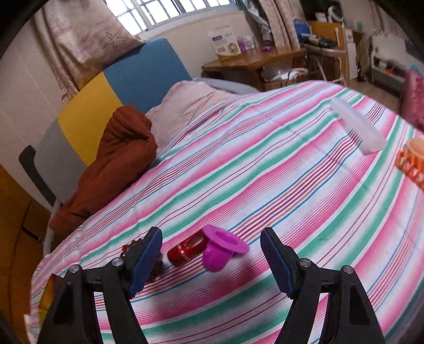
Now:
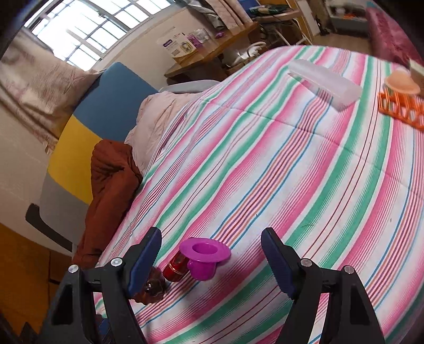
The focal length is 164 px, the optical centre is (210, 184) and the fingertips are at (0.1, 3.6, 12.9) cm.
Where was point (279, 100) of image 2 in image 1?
[316, 128]
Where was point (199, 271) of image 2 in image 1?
[215, 258]
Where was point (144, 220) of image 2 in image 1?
[153, 195]
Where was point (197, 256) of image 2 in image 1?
[222, 243]
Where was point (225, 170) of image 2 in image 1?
[255, 172]
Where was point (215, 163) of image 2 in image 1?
[246, 163]
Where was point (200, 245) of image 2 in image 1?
[220, 233]
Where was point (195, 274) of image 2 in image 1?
[209, 260]
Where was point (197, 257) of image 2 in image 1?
[222, 244]
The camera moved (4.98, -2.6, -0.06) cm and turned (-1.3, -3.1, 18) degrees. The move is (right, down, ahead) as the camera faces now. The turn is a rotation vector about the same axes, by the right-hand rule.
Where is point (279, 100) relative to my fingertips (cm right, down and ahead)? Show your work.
Match in image 1: (316, 128)
Lens distortion: too large to triangulate
Depth by eye ≈ 23.2 cm
Right of the camera ≈ 11.6 cm
Down from the camera ≈ -14.2 cm
Offset = (right, down, depth) − fingertips = (11.6, -14.2, 23.2) − (0.1, 3.6, 12.9) = (11.5, -17.8, 10.3) cm
Would the fingertips close on that exact spot? no
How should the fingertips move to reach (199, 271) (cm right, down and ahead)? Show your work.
Match in image 1: (215, 258)
Lens distortion: too large to triangulate
Depth by eye ≈ 16.1 cm
Right of the camera ≈ -1.2 cm
Down from the camera ≈ 9.5 cm
Offset = (right, down, depth) − fingertips = (-1.2, 9.5, 16.1) − (0.1, 3.6, 12.9) = (-1.3, 5.9, 3.2) cm
Would the fingertips close on that exact spot? no
